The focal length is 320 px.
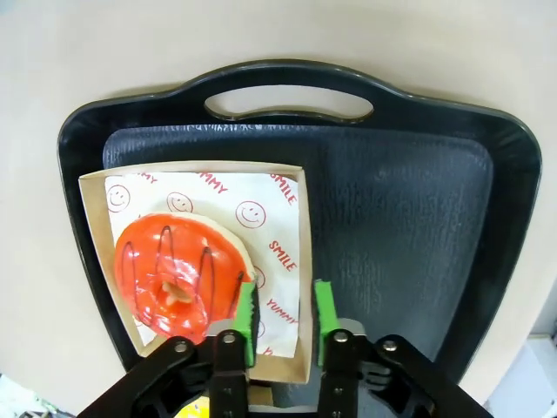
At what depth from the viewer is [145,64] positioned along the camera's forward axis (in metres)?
0.16

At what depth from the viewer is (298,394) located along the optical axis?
254 mm

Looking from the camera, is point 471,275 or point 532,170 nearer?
point 532,170

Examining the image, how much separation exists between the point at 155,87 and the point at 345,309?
18.7cm

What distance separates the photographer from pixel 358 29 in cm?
13.9

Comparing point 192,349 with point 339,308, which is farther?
point 339,308

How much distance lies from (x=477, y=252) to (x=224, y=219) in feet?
0.53

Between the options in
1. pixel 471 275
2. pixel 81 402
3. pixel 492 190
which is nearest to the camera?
pixel 492 190

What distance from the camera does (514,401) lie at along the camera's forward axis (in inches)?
42.64

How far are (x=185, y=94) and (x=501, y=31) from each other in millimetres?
178

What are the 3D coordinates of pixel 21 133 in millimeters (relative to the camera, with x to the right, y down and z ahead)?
(-209, -66, 184)

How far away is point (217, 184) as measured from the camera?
14.8 centimetres

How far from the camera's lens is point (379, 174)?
0.17 metres

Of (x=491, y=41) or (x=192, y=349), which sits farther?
(x=491, y=41)

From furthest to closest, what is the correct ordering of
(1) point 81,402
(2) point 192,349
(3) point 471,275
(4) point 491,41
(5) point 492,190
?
1. (1) point 81,402
2. (3) point 471,275
3. (5) point 492,190
4. (4) point 491,41
5. (2) point 192,349

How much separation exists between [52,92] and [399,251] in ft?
0.85

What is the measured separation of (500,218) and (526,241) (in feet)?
0.15

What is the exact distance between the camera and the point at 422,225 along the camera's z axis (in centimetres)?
17.9

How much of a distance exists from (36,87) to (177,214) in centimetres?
16.0

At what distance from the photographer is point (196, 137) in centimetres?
17.3

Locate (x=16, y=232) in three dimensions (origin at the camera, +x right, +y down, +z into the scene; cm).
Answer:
(-25.3, 1.5, 22.3)

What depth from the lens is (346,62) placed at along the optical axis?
5.83 inches

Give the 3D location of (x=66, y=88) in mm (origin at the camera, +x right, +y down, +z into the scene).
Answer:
(-147, -87, 167)
